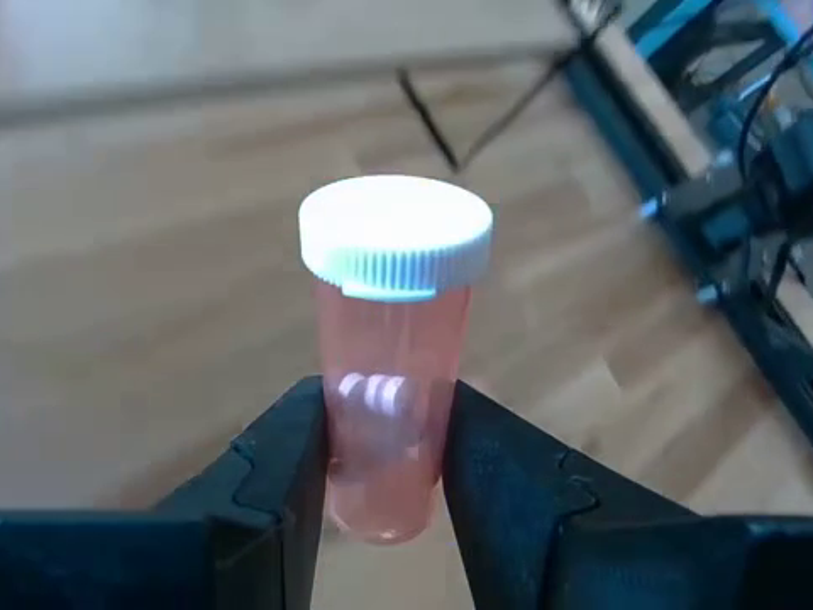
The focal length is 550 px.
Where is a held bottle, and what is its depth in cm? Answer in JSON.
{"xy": [387, 354], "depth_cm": 8.1}
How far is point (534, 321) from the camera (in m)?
0.453
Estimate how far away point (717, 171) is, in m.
0.618
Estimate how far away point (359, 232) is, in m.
0.074
